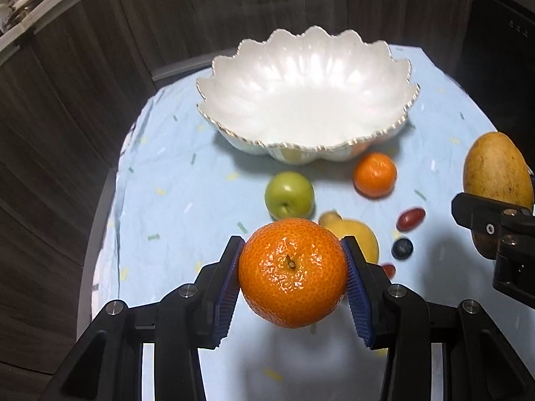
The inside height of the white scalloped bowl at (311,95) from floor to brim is 6.0 centimeters.
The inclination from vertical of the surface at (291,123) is 90°.
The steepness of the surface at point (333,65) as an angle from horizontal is 42°.
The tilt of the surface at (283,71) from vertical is 55°.
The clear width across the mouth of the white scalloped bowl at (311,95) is 26.9 centimeters.
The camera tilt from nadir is 33°.
